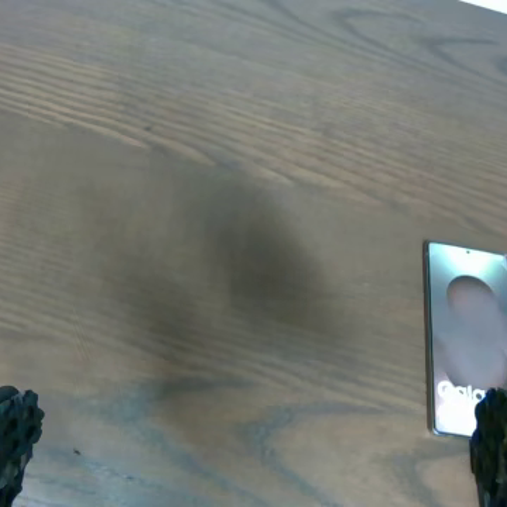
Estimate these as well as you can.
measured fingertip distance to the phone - 33 cm
